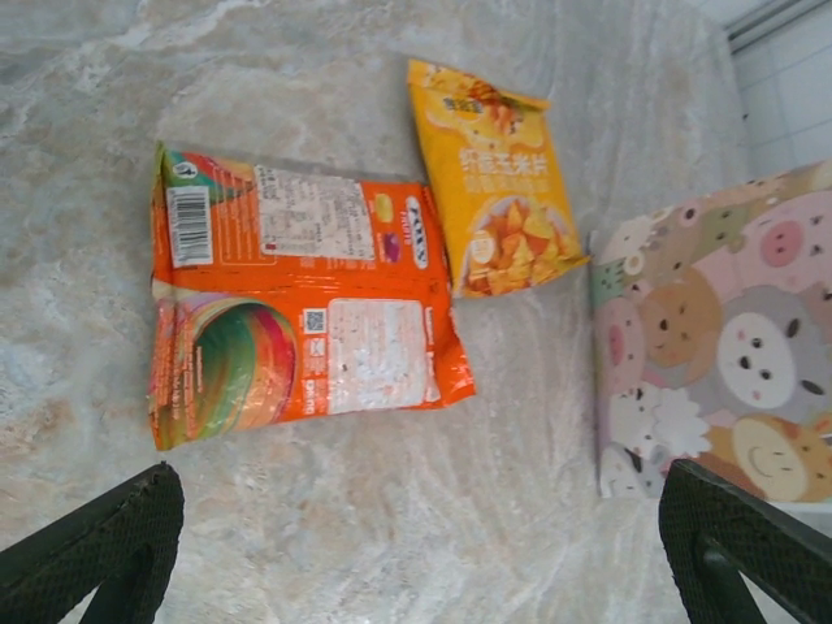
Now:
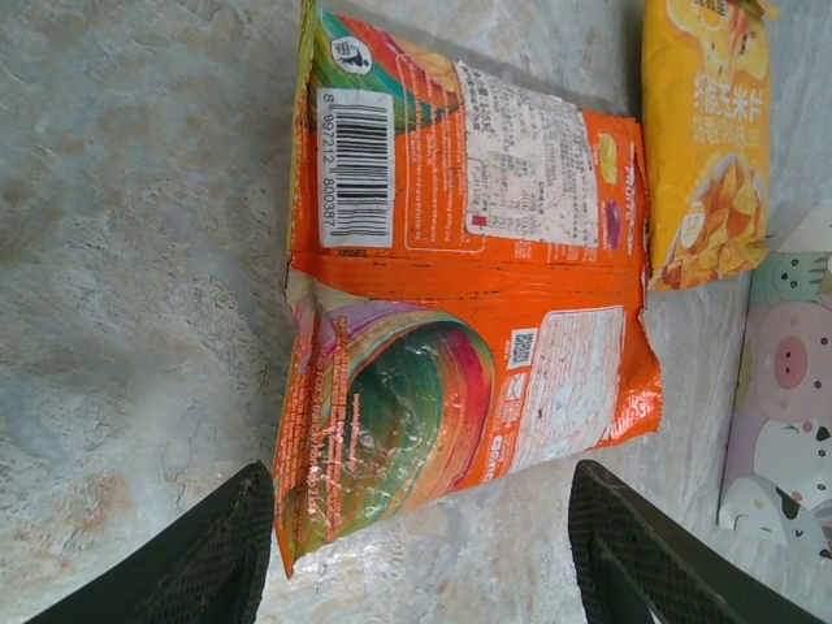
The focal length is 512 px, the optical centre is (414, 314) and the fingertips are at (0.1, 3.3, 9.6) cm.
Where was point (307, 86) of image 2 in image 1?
[160, 187]
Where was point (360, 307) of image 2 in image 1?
[196, 296]
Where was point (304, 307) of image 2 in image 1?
[165, 300]
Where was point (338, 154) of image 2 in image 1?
[179, 218]
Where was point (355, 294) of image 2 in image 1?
[192, 290]
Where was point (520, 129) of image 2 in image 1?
[300, 196]
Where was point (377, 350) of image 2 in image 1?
[208, 320]
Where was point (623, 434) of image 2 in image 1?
[446, 397]
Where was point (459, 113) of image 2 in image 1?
[253, 191]
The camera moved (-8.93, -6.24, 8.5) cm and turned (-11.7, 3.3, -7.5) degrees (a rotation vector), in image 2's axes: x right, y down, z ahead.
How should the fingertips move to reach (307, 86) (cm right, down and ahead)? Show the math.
In image 1: (160, 187)
Lens distortion: small
With the camera's turn undone = (160, 187) rotated by (11.7, -3.3, 7.5) degrees = (127, 23)
Parallax in x = 127 - 307 = -180 px
Pixels from centre = 127 - 414 = -287 px
Depth = (focal length * move right - pixels from centre * move ahead) / parallax = (512 * (-8.93) - (-287) * 8.5) / (-180) = (-4572.16 - (-2439.5)) / (-180) = -2132.66 / (-180) = 11.8 cm
Right of the camera = (x - centre x) * depth / focal length = (307 - 414) * 11.8 / 512 = -2.5 cm
Down from the camera = (y - centre y) * depth / focal length = (86 - 314) * 11.8 / 512 = -5.3 cm
Offset = (right, down, depth) - fingertips = (-2.5, -5.3, 11.8) - (0.1, 3.3, 9.6) = (-2.6, -8.6, 2.2) cm
Between the fingers? no
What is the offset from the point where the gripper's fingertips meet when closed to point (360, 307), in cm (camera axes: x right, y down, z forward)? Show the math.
In image 1: (196, 296)
Lens distortion: small
With the camera's turn undone = (196, 296) rotated by (11.7, -3.3, 7.5) degrees = (163, 155)
Parallax in x = 163 - 360 = -197 px
Pixels from centre = 163 - 414 = -251 px
Depth = (focal length * move right - pixels from centre * move ahead) / parallax = (512 * (-8.93) - (-251) * 8.5) / (-197) = (-4572.16 - (-2133.5)) / (-197) = -2438.66 / (-197) = 12.4 cm
Right of the camera = (x - centre x) * depth / focal length = (360 - 414) * 12.4 / 512 = -1.3 cm
Down from the camera = (y - centre y) * depth / focal length = (307 - 314) * 12.4 / 512 = -0.2 cm
Offset = (right, down, depth) - fingertips = (-1.3, -0.2, 12.4) - (0.1, 3.3, 9.6) = (-1.4, -3.5, 2.8) cm
Between the fingers? no
